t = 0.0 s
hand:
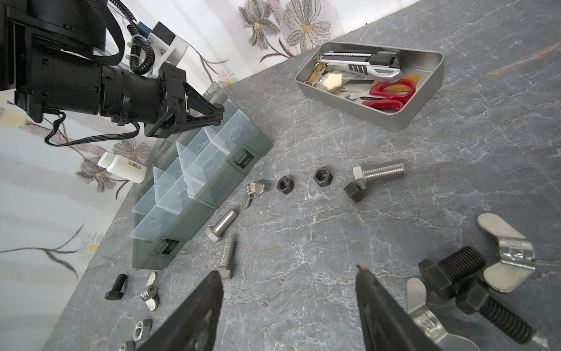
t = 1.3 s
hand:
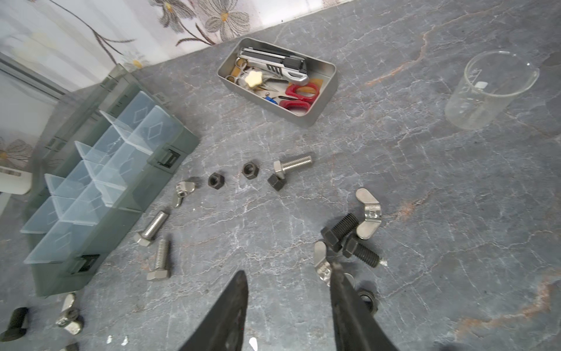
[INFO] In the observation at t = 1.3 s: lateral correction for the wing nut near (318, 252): Right.
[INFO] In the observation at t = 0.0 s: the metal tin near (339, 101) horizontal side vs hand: Right.
